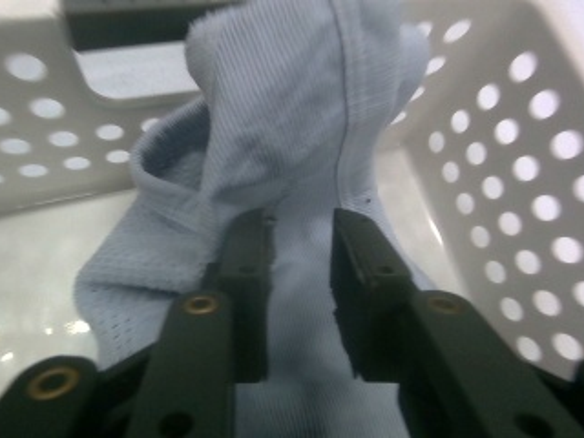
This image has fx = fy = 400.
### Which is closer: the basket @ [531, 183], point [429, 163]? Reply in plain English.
The basket @ [531, 183] sits closer.

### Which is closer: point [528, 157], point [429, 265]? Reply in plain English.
Point [528, 157] sits closer.

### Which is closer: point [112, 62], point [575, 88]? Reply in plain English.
Point [575, 88] sits closer.

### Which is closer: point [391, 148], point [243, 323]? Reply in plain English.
Point [243, 323] sits closer.

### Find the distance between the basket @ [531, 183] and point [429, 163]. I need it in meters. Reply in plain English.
~0.049 metres

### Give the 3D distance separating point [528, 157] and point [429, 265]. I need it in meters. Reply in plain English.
Approximately 0.061 metres.

